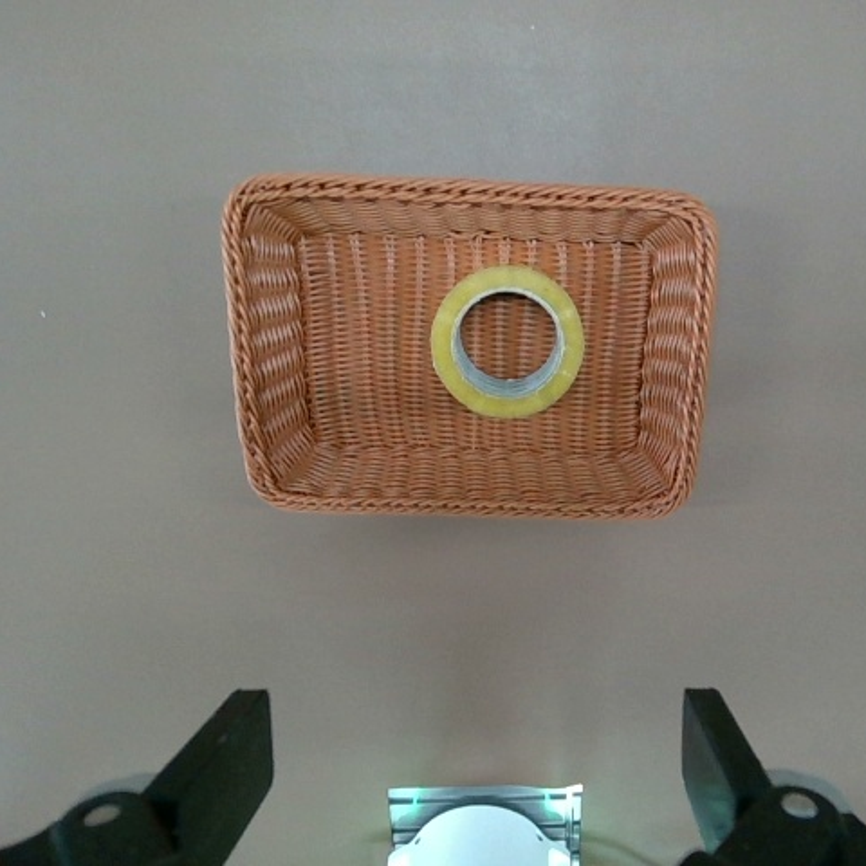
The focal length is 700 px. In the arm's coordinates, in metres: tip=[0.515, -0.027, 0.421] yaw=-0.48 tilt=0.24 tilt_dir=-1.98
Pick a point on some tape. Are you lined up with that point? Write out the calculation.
Tape: at (507, 343)
Spot straight below the gripper: (499, 349)
Offset right in the image ≈ 0.007 m
Offset up in the image ≈ 0.005 m
Image right, in the arm's axes = (cos(yaw), sin(yaw)) = (cos(-0.48), sin(-0.48)) = (0.887, -0.462)
Image up, in the arm's axes = (-sin(yaw), cos(yaw)) = (0.462, 0.887)
Move = offset right × image right + offset up × image up = 0.007 × (0.887, -0.462) + 0.005 × (0.462, 0.887) = (0.009, 0.001) m
New position = tip + move = (0.515, -0.027) + (0.009, 0.001) = (0.524, -0.026) m
Length of the move = √(0.009² + 0.001²) = 0.009 m
Lined up (within 0.02 m)? 0.009 < 0.02, so yes
